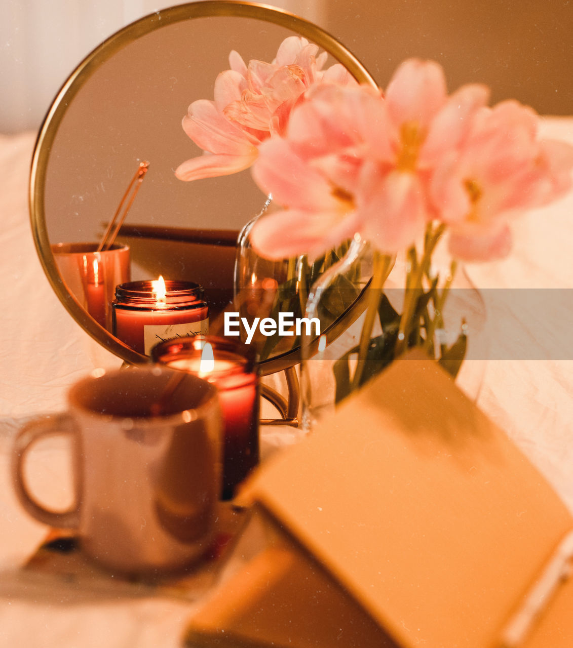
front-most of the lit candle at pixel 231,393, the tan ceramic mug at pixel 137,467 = tan ceramic mug
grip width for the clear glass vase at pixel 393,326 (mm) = 104
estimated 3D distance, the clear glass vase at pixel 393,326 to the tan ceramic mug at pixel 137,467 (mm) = 152
